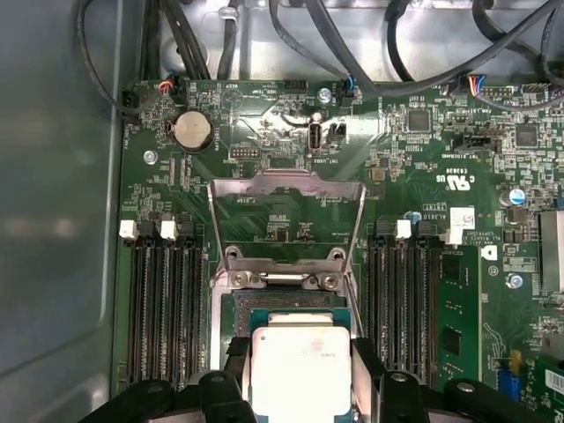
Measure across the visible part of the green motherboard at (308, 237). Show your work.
True span ≈ 21.0 cm
Edges: (138, 237), (539, 237)
Span in the image = 539 − 138 = 401 px
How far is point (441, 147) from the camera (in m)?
0.188
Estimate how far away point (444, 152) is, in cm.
18.8
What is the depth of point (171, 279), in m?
0.183
